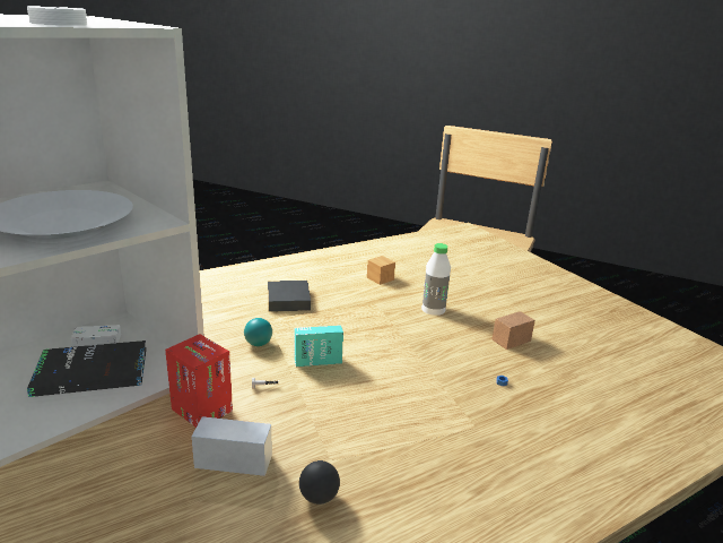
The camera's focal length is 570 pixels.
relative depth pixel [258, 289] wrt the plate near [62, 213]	45.5 centimetres.
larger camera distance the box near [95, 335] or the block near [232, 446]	The box.
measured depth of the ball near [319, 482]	76.6 centimetres.
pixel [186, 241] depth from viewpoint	93.2 centimetres.
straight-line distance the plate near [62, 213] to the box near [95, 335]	27.5 centimetres.
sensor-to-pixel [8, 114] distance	94.4 centimetres.
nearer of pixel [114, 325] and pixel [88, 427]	Pixel [88, 427].
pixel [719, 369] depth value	115.7 centimetres.
